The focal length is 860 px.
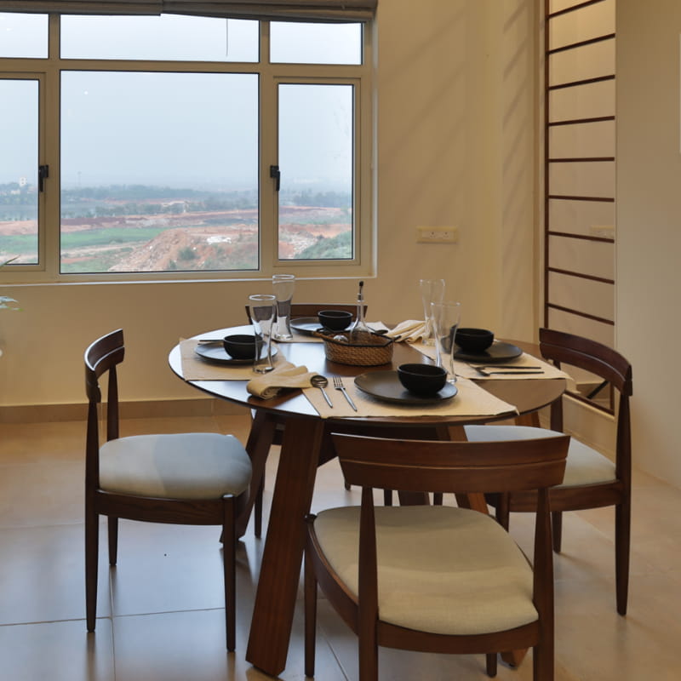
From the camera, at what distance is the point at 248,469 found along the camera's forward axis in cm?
244

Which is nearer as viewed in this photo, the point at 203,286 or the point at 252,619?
the point at 252,619

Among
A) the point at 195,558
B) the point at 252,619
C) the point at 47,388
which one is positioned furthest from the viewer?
the point at 47,388

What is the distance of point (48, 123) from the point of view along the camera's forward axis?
4.62m

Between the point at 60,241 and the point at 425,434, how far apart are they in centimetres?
303

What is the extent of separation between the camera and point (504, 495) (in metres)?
2.32

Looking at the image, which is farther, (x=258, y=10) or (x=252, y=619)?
(x=258, y=10)

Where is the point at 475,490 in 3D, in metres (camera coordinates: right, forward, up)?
(0.25, 1.58, -0.27)

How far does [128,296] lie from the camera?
4.66m

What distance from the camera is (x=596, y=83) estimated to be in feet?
14.6

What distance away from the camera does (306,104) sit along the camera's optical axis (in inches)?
192

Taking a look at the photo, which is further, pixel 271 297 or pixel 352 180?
pixel 352 180

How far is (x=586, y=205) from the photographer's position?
15.1ft

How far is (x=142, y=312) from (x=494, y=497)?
110 inches

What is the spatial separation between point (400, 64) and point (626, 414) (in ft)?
9.69

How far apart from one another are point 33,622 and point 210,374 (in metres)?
0.88

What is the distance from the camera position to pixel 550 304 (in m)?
4.78

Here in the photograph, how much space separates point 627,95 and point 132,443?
8.51 feet

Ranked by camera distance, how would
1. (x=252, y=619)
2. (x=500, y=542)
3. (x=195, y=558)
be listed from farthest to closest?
(x=195, y=558)
(x=252, y=619)
(x=500, y=542)

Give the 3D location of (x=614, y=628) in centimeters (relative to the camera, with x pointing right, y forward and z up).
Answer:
(77, 245, -82)

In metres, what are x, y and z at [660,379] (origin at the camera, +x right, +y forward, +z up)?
(1.35, 3.64, -0.16)

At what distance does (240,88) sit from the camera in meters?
4.82

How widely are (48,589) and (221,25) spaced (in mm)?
3270
